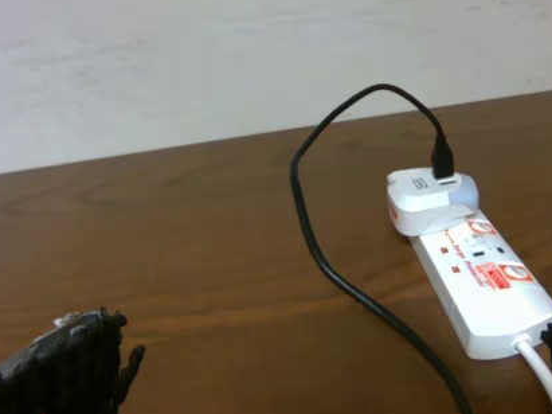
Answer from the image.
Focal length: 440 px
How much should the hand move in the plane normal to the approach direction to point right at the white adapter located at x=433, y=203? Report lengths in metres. 0.081 right, 0.078 down
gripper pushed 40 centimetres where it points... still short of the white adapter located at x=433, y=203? nope
